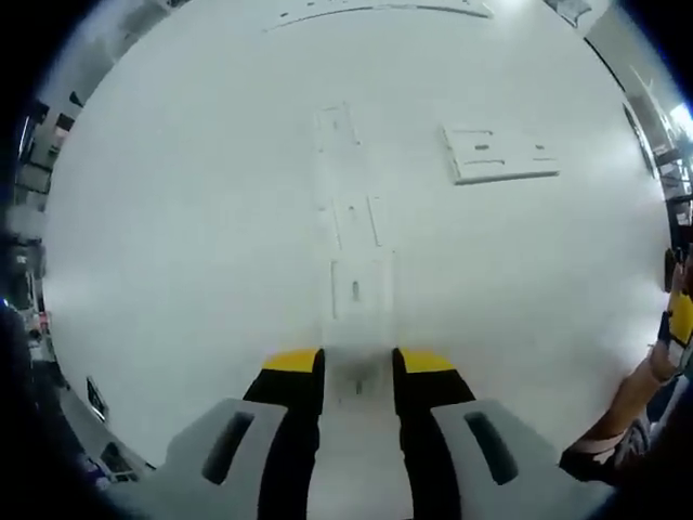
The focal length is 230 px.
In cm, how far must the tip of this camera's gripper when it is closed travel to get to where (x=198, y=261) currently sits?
11.0

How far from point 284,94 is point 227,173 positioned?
2.70 inches

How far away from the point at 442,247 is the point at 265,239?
0.097 meters

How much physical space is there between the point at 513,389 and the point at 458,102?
7.84 inches

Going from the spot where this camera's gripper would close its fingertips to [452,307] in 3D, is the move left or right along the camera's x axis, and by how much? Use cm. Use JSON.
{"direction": "right", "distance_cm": 5.5}

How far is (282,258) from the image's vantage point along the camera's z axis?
0.396 ft

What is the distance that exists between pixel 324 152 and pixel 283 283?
78 mm

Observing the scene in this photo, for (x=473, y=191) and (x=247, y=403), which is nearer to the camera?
(x=247, y=403)

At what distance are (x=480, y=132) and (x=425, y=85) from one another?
0.051 meters

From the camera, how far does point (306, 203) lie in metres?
0.121

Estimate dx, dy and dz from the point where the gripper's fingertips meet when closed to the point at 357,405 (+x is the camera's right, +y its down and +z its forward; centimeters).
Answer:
(0.4, 3.7, -1.0)

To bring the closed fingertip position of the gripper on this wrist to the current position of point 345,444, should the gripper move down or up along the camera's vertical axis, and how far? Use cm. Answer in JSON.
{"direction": "down", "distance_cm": 7.2}

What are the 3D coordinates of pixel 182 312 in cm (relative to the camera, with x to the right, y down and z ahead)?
(-12.2, 3.9, 12.4)

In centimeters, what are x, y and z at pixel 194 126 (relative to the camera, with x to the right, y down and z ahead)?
(-13.3, -10.8, 13.1)

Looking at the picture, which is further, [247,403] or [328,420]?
[328,420]

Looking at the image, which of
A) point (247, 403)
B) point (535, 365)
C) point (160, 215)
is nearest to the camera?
point (247, 403)

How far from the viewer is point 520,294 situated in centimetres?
11.1

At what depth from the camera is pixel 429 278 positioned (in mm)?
115

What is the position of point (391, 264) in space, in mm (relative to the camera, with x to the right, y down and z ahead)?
(19, 4, 117)

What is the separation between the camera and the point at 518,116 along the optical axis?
0.377 feet

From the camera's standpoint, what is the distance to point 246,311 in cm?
12.1

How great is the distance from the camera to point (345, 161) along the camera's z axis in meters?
0.121

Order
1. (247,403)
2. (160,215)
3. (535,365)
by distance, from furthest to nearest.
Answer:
(160,215), (535,365), (247,403)

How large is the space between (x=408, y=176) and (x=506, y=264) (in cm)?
7.7

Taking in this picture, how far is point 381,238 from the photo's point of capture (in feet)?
0.385

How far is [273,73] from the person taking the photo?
129 millimetres
